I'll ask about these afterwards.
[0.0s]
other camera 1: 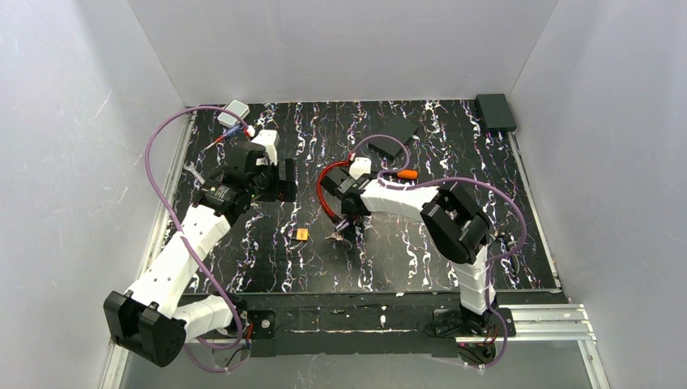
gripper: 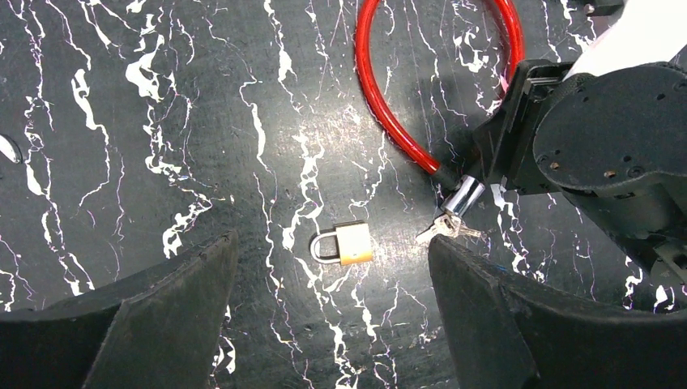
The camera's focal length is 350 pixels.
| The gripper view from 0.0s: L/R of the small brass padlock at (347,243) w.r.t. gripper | Right |
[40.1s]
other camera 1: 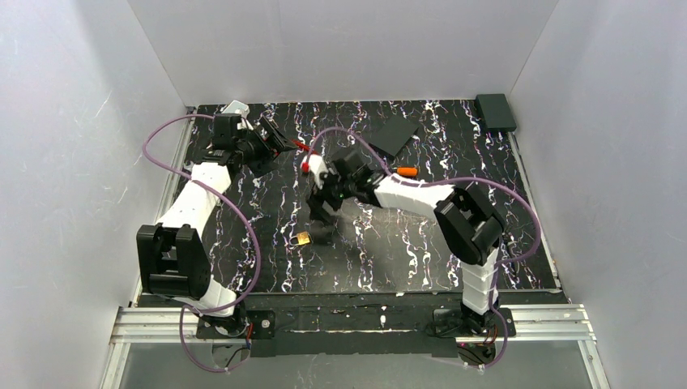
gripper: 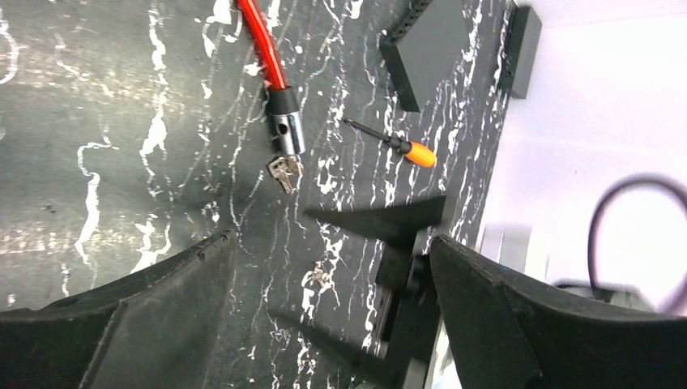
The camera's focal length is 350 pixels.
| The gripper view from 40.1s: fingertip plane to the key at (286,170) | 6.2 inches |
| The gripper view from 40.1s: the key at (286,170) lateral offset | 1.9 inches to the left |
